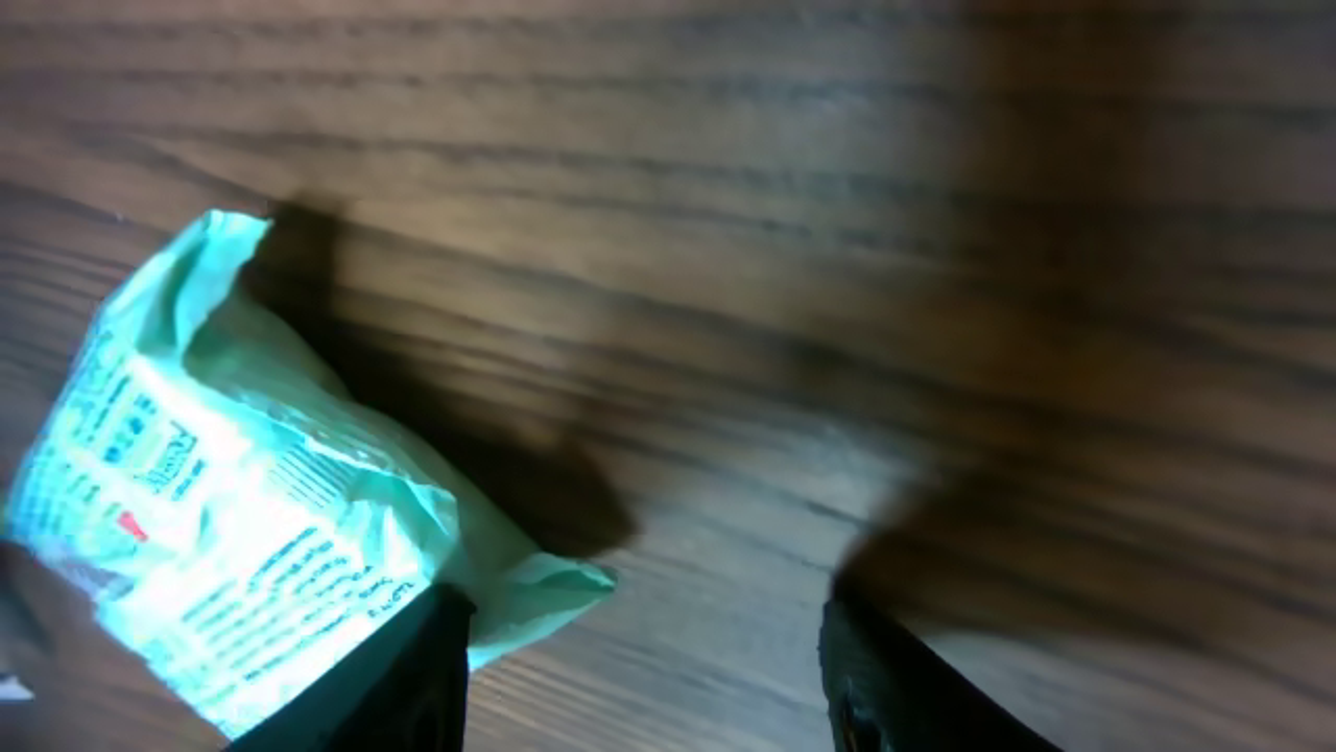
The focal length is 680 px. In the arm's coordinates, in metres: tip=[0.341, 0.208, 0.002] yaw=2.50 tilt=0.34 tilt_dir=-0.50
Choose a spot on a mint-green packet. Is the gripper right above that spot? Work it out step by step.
Mint-green packet: pixel (247, 512)
Where the gripper would land: (681, 576)
Error right in the picture ≈ -0.055 m
Error up in the picture ≈ 0.017 m
Picture right, in the arm's axes = (cos(yaw), sin(yaw)) = (cos(2.50), sin(2.50)) = (-0.801, 0.598)
Picture up, in the arm's axes = (-sin(yaw), cos(yaw)) = (-0.598, -0.801)
Move = error right × picture right + error up × picture up = -0.055 × (-0.801, 0.598) + 0.017 × (-0.598, -0.801) = (0.034, -0.047) m
Target = tip + move = (0.341, 0.208) + (0.034, -0.047) = (0.375, 0.161) m
Distance to move = √(0.034² + (-0.047)²) = 0.058 m
Lined up (within 0.02 m)? 0.058 ≥ 0.02, so no
